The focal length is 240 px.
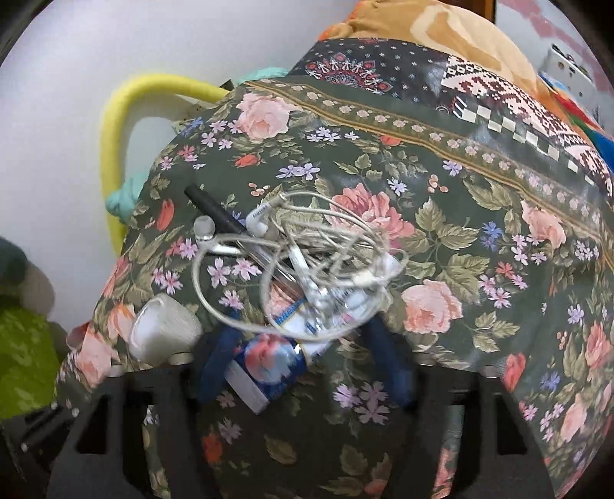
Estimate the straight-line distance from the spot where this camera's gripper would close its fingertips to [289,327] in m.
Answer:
0.01

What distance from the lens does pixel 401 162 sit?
0.532ft

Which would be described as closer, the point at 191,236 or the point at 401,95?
the point at 191,236

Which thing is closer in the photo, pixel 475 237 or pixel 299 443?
pixel 299 443

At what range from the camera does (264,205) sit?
133 mm

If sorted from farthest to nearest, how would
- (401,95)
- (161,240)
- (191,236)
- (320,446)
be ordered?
1. (401,95)
2. (161,240)
3. (191,236)
4. (320,446)

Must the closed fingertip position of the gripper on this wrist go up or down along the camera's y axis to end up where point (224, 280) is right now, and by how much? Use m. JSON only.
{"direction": "up", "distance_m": 0.022}

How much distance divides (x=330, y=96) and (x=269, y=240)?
0.590 ft

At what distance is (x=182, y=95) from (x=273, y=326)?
0.77m

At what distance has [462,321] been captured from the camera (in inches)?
3.93

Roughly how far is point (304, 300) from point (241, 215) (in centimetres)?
6.2

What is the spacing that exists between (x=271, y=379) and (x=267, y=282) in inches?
1.96

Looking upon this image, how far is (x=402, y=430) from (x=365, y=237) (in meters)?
0.11

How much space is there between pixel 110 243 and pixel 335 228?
0.81 meters

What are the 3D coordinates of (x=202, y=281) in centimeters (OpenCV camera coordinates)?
(-5.3, 1.5, 12.3)

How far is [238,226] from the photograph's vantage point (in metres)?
0.12

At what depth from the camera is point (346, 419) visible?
9.0 centimetres

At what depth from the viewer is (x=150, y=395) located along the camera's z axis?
0.06 meters

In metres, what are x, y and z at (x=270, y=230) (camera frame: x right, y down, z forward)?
(-0.015, -0.012, 0.127)

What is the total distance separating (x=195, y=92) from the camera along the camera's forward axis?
0.56 metres

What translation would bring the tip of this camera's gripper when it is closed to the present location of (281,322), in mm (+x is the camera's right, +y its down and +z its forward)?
(-10, -2, -13)

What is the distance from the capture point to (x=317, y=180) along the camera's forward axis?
151mm

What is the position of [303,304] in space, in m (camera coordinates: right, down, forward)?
(0.002, 0.026, 0.119)

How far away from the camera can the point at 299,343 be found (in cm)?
11.3

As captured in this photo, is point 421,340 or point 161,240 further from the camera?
point 161,240

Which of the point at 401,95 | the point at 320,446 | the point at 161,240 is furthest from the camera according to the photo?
the point at 401,95

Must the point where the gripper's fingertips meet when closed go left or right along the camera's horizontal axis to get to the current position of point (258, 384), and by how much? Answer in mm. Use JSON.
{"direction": "left", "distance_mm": 22}
